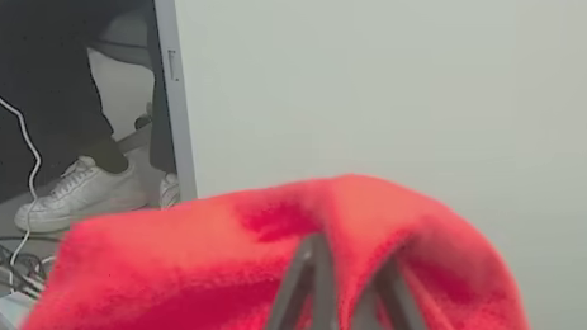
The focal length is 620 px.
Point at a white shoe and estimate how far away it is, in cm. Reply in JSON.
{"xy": [91, 191], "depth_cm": 136.2}
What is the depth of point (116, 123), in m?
1.60
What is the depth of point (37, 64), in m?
1.21
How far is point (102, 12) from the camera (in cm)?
134.0
